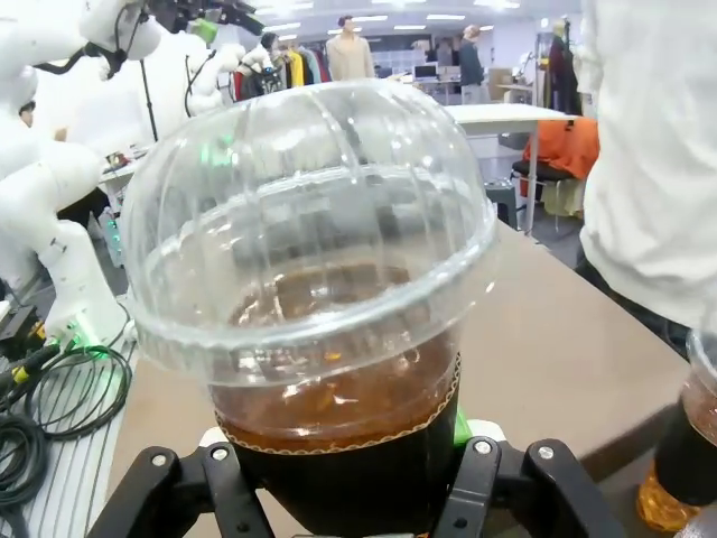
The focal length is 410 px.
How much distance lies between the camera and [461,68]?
5479mm

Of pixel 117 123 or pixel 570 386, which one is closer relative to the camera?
pixel 570 386

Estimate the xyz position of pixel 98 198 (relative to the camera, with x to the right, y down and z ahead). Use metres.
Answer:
(-2.057, -0.640, 2.695)

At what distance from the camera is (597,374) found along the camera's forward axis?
34.7 centimetres

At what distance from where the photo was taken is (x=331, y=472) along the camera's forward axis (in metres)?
0.083

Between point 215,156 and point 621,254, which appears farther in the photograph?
point 621,254

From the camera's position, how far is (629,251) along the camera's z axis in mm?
481

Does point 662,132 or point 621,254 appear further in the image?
point 621,254

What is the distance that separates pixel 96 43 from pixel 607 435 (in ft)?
2.737

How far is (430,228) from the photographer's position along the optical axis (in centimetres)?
7.9

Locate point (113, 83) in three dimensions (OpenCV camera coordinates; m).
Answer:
(-1.500, -1.202, 1.953)

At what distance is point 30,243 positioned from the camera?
56.1 cm

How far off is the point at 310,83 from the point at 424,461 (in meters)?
4.151

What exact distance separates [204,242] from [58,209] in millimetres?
756

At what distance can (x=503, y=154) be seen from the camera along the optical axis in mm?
4551

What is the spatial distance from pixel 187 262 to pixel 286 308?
22 mm

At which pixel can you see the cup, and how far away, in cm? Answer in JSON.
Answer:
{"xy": [325, 336], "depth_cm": 7.0}

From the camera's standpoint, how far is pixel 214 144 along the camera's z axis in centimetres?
7.6
